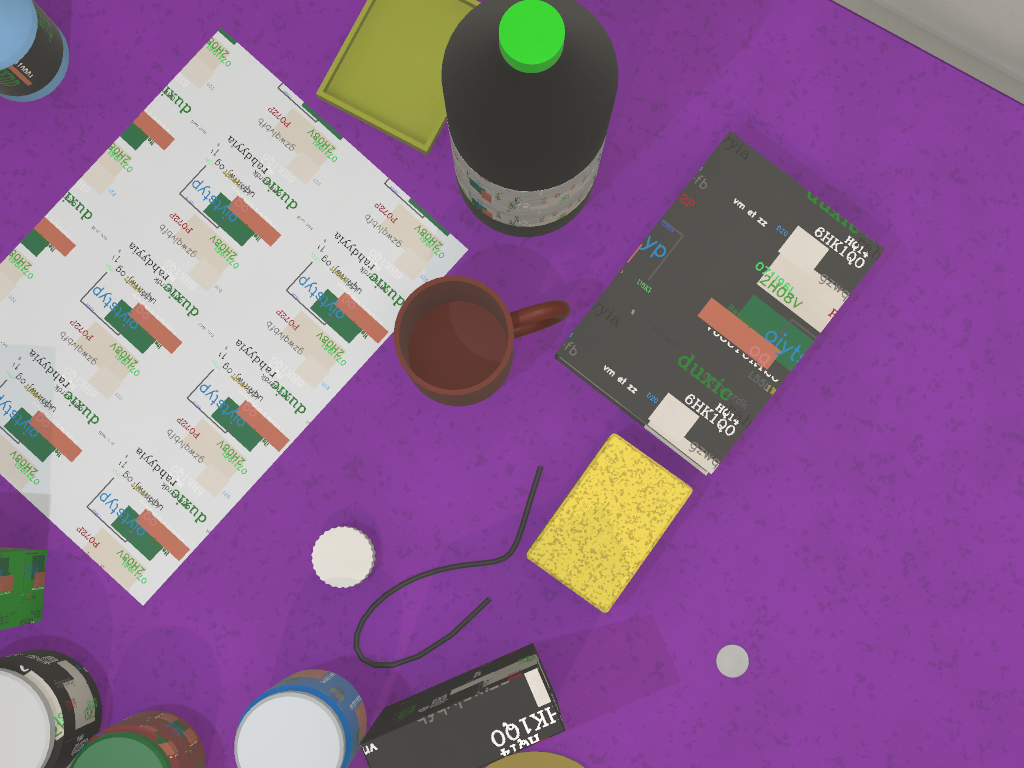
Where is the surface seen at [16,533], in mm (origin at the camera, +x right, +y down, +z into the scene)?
(-305, 92, 1106)

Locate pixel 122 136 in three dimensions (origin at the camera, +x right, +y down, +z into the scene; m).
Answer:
(-0.244, -0.155, 1.125)

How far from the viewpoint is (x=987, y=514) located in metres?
1.107

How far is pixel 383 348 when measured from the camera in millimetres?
1115

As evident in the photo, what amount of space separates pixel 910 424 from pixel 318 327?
0.372 meters

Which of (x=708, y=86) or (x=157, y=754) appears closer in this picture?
(x=157, y=754)

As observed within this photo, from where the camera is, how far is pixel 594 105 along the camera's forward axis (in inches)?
34.51

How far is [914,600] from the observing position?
1.103 metres

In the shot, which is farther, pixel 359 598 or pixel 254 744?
pixel 359 598

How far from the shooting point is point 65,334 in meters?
1.115

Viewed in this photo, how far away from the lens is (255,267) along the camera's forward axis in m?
1.118

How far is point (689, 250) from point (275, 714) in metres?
0.370

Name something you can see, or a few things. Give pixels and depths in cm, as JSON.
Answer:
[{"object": "box", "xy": [468, 717], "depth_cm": 91.7}, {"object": "mug", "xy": [464, 337], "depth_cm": 111.1}]

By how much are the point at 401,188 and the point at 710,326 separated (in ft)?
0.694

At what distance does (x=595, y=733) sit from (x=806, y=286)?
0.301 meters

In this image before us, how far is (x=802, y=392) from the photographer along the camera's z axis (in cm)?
111.3

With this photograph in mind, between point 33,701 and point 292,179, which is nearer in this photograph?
point 33,701

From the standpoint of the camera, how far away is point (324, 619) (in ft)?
3.614
